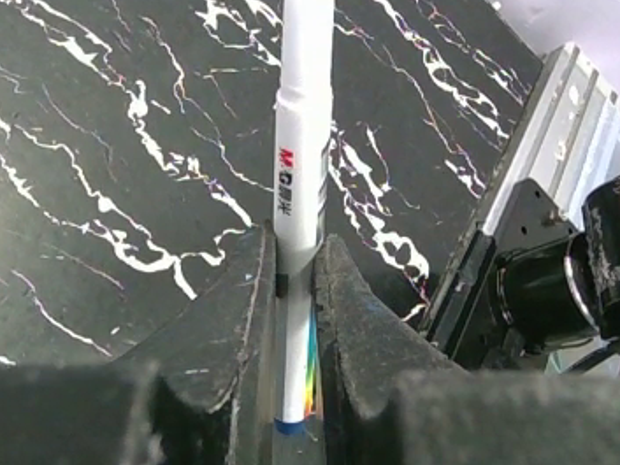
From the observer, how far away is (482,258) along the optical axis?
453 millimetres

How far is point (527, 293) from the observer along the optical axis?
42.5cm

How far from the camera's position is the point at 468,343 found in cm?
41.9

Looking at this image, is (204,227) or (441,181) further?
(441,181)

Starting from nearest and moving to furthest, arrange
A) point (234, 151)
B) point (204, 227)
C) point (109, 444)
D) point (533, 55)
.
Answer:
point (109, 444) < point (204, 227) < point (234, 151) < point (533, 55)

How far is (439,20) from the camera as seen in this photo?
1.713 feet

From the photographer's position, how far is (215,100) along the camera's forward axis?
37.0 centimetres

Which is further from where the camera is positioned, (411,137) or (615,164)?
(615,164)

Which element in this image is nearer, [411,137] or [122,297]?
[122,297]

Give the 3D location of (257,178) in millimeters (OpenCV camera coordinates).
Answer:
(-28, -30, 371)

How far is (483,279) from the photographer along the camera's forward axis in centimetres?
44.3

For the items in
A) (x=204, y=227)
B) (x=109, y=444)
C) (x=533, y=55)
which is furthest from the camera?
(x=533, y=55)

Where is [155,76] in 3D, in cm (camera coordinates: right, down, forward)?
(-8.0, -8.1, 35.2)

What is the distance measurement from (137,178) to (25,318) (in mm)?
84

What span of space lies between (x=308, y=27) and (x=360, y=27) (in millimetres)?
370

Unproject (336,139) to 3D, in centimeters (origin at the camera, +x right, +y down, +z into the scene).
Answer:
(1.6, -5.7, 41.5)

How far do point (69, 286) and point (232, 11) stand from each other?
19.3 cm

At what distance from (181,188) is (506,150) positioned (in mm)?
281

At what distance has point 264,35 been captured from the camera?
407 millimetres

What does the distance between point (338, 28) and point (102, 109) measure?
185 mm

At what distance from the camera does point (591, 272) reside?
0.41 m

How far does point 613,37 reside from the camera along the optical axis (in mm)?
605

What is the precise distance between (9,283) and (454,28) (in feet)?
1.27
